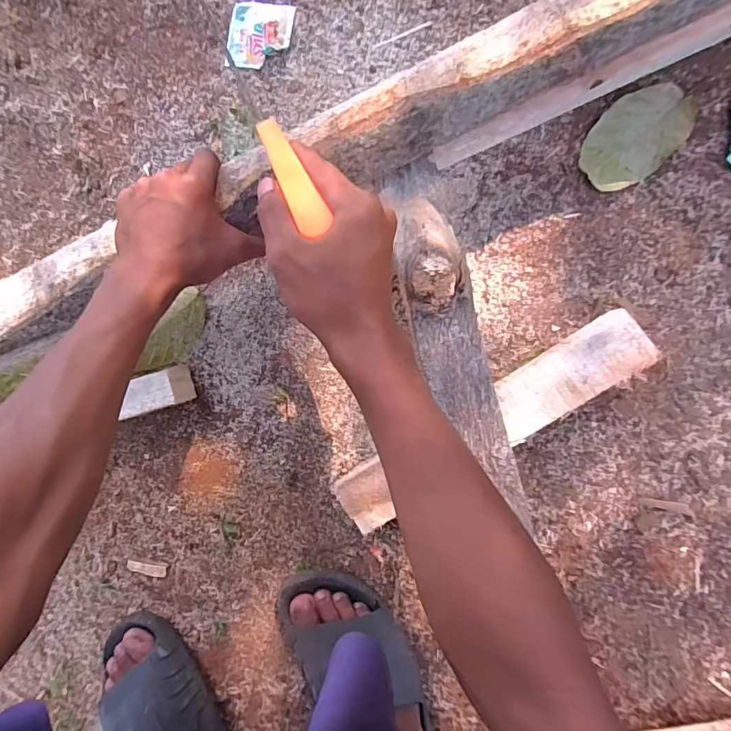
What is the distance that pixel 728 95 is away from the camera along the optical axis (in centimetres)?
48.2

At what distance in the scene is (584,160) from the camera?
1.592ft

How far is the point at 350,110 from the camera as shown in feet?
1.235

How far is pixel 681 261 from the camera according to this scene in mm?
483

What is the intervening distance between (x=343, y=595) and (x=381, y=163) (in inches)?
16.93

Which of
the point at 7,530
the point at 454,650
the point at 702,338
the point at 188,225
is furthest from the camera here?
the point at 702,338

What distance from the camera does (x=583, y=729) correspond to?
24.8 cm

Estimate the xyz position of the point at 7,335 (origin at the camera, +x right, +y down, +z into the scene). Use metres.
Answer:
(-0.335, -0.028, 0.385)

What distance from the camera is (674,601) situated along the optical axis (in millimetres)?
498

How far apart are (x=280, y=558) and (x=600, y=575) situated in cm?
33.0

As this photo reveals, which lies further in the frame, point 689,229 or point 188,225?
point 689,229

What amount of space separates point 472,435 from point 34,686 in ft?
2.004

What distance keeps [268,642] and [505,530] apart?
0.369 m

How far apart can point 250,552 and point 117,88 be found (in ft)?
1.857

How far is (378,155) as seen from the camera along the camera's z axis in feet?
1.283

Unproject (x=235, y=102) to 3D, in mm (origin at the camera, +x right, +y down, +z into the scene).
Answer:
(-151, -297, 498)

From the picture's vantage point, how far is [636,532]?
0.498 metres

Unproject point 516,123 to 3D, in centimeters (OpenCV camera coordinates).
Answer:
(13.1, -21.9, 43.4)

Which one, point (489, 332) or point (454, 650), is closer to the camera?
point (454, 650)

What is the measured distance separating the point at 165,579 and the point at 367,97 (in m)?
0.544

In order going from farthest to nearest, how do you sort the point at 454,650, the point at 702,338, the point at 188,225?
the point at 702,338, the point at 188,225, the point at 454,650

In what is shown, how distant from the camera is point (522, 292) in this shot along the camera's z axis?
49.1cm
